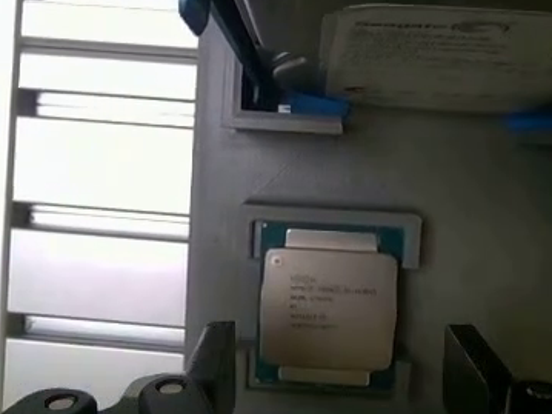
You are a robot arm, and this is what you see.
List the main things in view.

Processor, hard drive, grey holder, black gripper fingers, white slatted panel, blue parts

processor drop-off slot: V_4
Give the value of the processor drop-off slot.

The processor drop-off slot is V_4.

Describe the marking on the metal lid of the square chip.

Several lines of small printed text

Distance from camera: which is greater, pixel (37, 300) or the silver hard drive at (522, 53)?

pixel (37, 300)

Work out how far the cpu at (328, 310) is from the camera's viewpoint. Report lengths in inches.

about 7.5 in

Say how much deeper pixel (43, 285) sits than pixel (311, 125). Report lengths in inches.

about 2.2 in

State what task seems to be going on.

A gripper seems to be positioned to pick up or place a computer processor in a grey holder.

